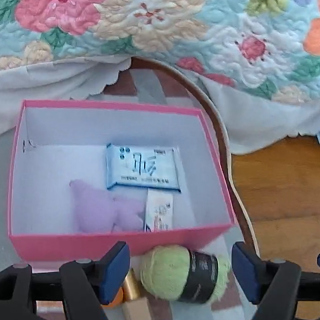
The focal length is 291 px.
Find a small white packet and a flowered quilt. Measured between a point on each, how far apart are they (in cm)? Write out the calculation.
Small white packet: at (158, 213), depth ≈ 44.5 cm
Flowered quilt: at (175, 11), depth ≈ 33.7 cm
Gap across the image ≈ 27.6 cm
Depth gap = 44.5 - 33.7 = 10.8 cm
Total distance = √(gap across the image² + depth gap²) = √(27.6² + 10.8²) = 29.6 cm
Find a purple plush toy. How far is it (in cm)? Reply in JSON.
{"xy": [100, 210], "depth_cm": 40.9}
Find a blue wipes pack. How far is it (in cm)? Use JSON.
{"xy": [142, 168], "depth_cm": 48.1}
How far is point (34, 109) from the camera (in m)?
0.379
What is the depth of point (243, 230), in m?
0.514
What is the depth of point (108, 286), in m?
0.100
